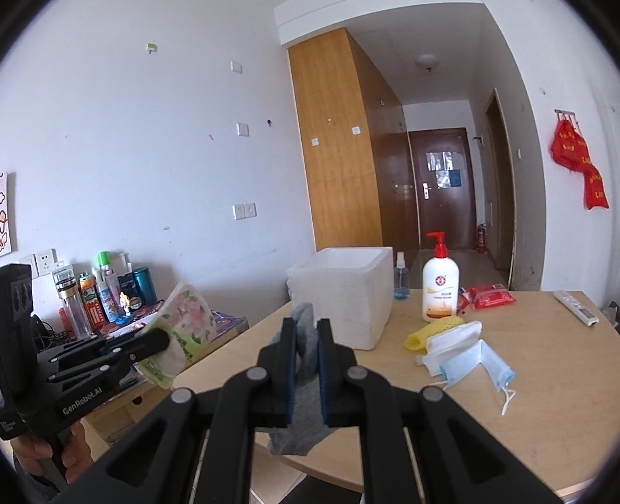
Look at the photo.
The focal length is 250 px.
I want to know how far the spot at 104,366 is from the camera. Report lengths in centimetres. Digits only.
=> 10.8
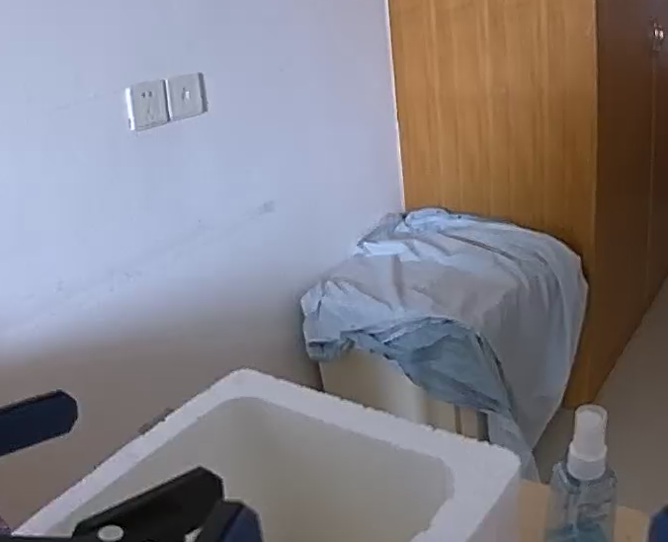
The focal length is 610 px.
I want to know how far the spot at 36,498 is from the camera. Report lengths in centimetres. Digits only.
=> 99.7
